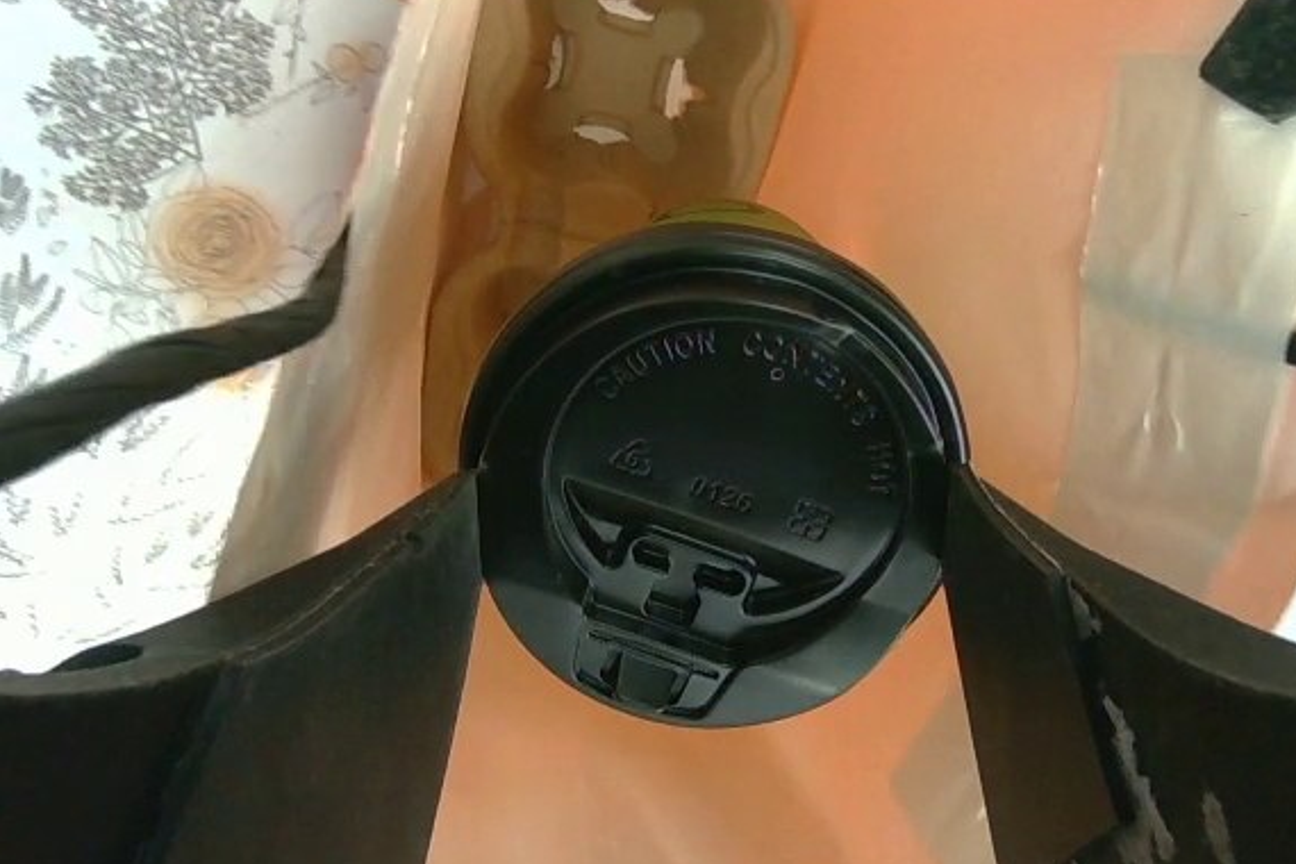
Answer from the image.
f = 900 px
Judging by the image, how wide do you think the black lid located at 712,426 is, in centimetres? Around 7.8 centimeters, I'd say.
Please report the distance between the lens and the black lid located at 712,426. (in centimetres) The black lid located at 712,426 sits about 13.9 centimeters away.
